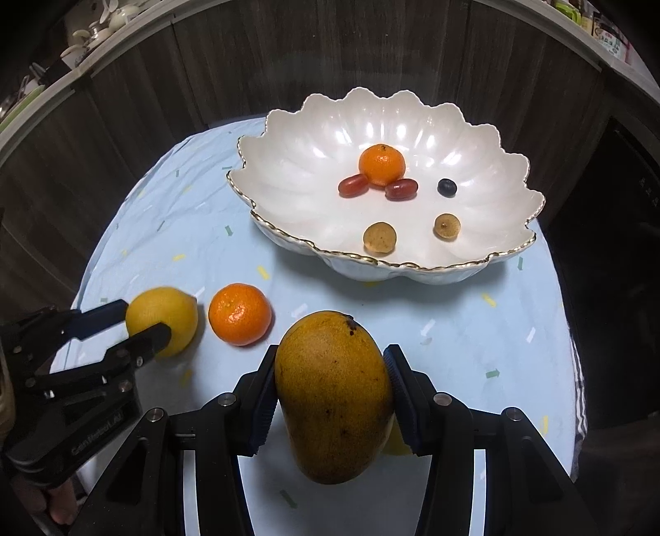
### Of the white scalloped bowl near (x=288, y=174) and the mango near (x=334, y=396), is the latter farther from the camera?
nope

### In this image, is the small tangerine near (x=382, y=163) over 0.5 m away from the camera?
nope

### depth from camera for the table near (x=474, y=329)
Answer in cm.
17.0

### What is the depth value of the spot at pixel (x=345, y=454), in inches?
3.1

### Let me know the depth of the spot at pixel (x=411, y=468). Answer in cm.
12.7

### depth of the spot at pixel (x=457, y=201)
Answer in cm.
23.2

